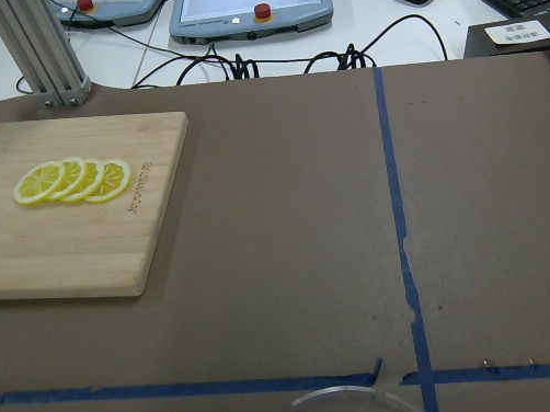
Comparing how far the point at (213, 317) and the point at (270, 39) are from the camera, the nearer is the point at (213, 317).
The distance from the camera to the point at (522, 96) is 562 millimetres.
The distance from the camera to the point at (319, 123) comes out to 581 millimetres.
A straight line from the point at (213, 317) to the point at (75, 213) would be 188 millimetres long.
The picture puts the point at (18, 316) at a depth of 469 millimetres.
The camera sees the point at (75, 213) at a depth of 517 millimetres.
